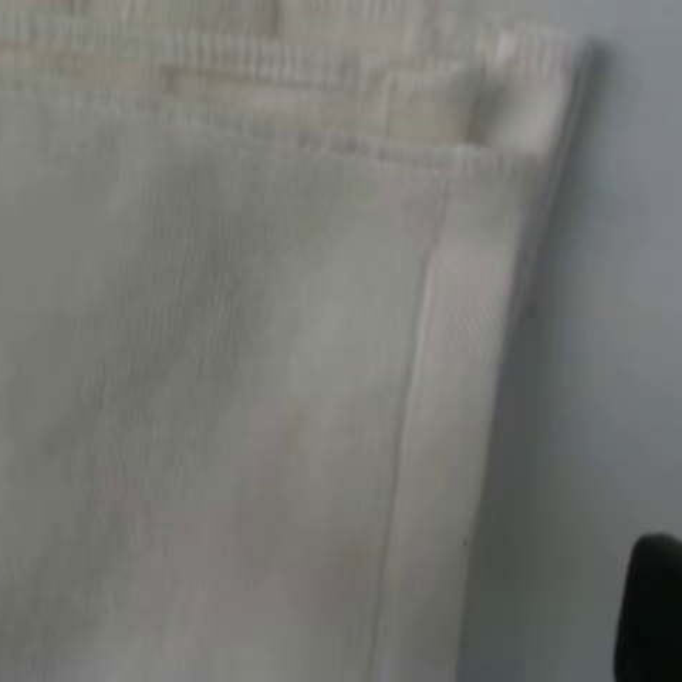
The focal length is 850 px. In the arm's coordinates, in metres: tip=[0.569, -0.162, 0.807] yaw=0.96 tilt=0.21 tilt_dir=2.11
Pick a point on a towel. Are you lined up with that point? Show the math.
Towel: pixel (155, 357)
Where the gripper would land: (241, 413)
Error right in the image ≈ -0.019 m
Error up in the image ≈ 0.013 m
Image right, in the arm's axes = (cos(yaw), sin(yaw)) = (cos(0.96), sin(0.96)) = (0.574, 0.819)
Image up, in the arm's axes = (-sin(yaw), cos(yaw)) = (-0.819, 0.574)
Move = error right × image right + error up × image up = -0.019 × (0.574, 0.819) + 0.013 × (-0.819, 0.574) = (-0.022, -0.008) m
Target = tip + move = (0.569, -0.162) + (-0.022, -0.008) = (0.547, -0.170) m
Length of the move = √((-0.022)² + (-0.008)²) = 0.023 m
Lined up (within 0.02 m)? 0.023 ≥ 0.02, so no
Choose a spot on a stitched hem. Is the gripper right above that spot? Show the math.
Stitched hem: pixel (424, 399)
Where the gripper would land: (241, 413)
Error right in the image ≈ 0.044 m
Error up in the image ≈ 0.000 m
Image right, in the arm's axes = (cos(yaw), sin(yaw)) = (cos(0.96), sin(0.96)) = (0.574, 0.819)
Image up, in the arm's axes = (-sin(yaw), cos(yaw)) = (-0.819, 0.574)
Move = error right × image right + error up × image up = 0.044 × (0.574, 0.819) + 0.000 × (-0.819, 0.574) = (0.025, 0.036) m
Target = tip + move = (0.569, -0.162) + (0.025, 0.036) = (0.594, -0.126) m
Length of the move = √(0.025² + 0.036²) = 0.044 m
Lined up (within 0.02 m)? 0.044 ≥ 0.02, so no
